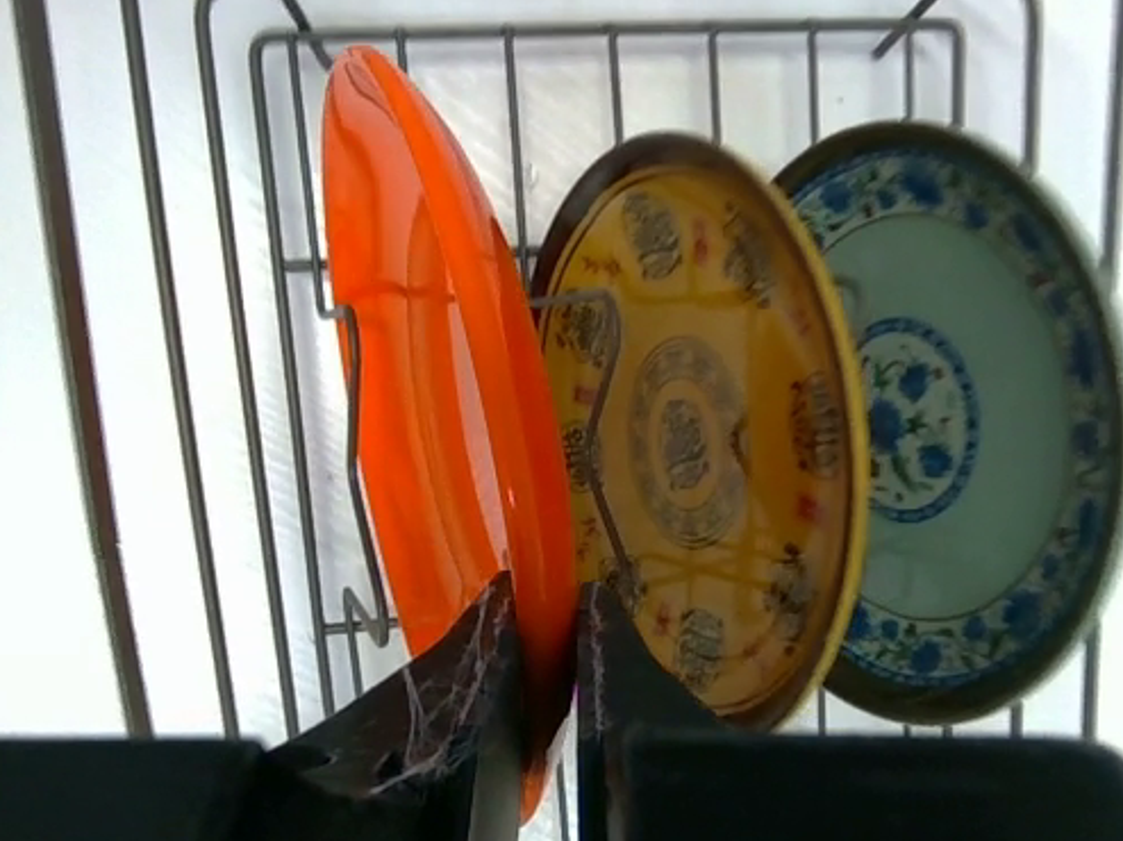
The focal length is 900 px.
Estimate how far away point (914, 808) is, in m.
0.032
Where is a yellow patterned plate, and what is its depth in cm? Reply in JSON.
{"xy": [728, 458], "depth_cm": 19.5}
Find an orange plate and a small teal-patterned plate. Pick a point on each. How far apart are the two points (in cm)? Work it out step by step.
Orange plate: at (464, 478), depth ≈ 18.4 cm
Small teal-patterned plate: at (985, 326), depth ≈ 19.0 cm
Offset across the image ≈ 11.5 cm
Depth offset = 19.0 − 18.4 = 0.6 cm
Straight-line distance = √(offset across the image² + depth offset²) = √(11.5² + 0.6²) = 11.5 cm
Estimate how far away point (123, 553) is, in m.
0.285
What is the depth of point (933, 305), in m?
0.202
